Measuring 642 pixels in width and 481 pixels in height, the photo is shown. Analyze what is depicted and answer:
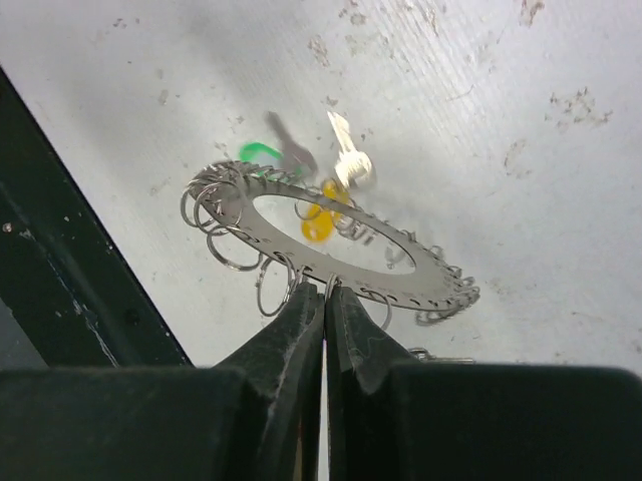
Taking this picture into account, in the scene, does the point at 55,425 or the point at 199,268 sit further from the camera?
the point at 199,268

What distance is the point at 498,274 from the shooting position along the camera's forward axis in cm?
30.3

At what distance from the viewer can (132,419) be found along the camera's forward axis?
3.2 centimetres

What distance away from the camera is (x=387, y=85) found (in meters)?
0.291

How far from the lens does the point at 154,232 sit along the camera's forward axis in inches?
14.04

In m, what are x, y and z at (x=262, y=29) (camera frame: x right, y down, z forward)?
(-0.040, -0.146, 0.301)

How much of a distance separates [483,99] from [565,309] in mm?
155

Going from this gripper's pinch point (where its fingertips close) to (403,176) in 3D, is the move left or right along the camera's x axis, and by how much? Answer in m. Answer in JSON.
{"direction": "right", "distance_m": 0.057}

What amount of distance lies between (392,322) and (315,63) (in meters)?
0.195

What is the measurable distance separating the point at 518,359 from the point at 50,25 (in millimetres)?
433

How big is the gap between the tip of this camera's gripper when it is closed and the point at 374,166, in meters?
0.174

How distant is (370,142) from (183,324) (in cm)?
21.6

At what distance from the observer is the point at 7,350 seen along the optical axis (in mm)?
419

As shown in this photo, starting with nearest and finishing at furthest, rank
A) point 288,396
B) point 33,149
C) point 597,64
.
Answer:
point 288,396 → point 597,64 → point 33,149

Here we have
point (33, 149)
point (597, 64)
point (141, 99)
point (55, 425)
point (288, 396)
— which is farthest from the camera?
point (33, 149)

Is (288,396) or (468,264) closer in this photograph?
(288,396)

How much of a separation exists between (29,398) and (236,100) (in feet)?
1.008

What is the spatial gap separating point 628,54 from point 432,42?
117mm

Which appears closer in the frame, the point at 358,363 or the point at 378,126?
the point at 358,363

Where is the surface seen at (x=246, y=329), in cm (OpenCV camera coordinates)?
(-6.1, 7.2, 35.8)

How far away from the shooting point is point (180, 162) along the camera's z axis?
0.338 metres

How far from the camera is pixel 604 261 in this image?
285mm

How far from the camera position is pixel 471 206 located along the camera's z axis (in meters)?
0.296

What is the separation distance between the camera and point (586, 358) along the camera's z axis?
302mm

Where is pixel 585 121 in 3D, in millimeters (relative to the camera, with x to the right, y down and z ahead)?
(168, -75, 269)

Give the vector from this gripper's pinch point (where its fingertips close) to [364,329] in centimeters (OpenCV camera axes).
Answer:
(0.9, 0.2, -5.0)

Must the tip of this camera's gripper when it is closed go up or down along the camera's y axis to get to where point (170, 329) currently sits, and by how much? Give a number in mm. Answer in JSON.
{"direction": "down", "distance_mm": 58}
